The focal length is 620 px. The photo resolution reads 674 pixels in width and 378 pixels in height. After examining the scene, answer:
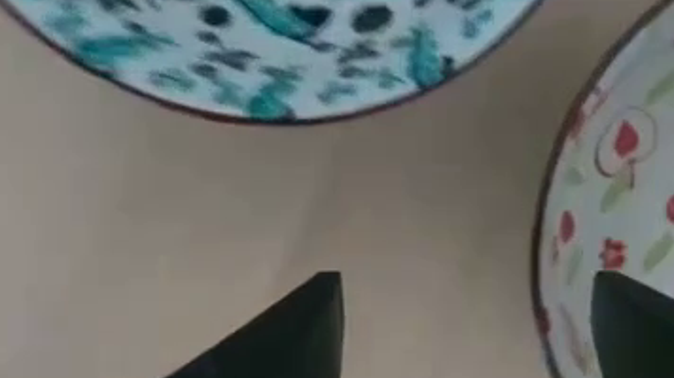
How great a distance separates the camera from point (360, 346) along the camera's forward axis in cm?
15.4

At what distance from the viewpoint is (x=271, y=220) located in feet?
0.481

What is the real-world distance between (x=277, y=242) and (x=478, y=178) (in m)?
0.051

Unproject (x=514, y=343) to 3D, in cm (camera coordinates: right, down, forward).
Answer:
(4.7, 4.1, 15.8)

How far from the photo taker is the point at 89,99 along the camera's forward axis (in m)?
0.140

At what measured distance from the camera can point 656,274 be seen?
16.1 cm

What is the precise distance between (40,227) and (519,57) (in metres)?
0.117

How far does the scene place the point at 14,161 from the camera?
5.61 inches

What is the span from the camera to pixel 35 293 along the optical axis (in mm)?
149

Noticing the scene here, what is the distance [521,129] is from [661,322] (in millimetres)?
78

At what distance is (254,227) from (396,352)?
0.048 meters

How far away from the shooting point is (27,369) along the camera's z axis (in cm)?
15.1

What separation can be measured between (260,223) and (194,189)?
0.017m

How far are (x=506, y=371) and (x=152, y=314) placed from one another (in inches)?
3.58

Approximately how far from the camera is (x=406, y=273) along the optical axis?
0.151 meters

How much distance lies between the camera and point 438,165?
148mm

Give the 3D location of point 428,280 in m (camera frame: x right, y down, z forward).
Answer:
(0.023, 0.023, 0.152)

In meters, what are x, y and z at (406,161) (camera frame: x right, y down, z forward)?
(0.017, -0.006, 0.147)
